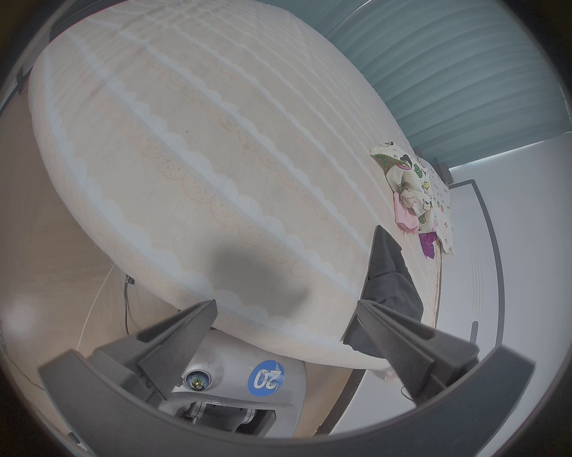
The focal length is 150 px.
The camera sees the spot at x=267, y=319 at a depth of 13 cm.
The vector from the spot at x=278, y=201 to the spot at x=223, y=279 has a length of 9 cm.
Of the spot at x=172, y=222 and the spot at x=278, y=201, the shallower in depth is the spot at x=172, y=222.
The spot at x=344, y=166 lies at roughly 24 cm from the camera.
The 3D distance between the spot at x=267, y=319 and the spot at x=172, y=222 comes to 11 cm.
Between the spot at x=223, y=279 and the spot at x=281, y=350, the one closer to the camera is the spot at x=223, y=279.
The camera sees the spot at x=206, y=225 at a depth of 11 cm.
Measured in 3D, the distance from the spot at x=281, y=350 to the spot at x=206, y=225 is 16 cm.
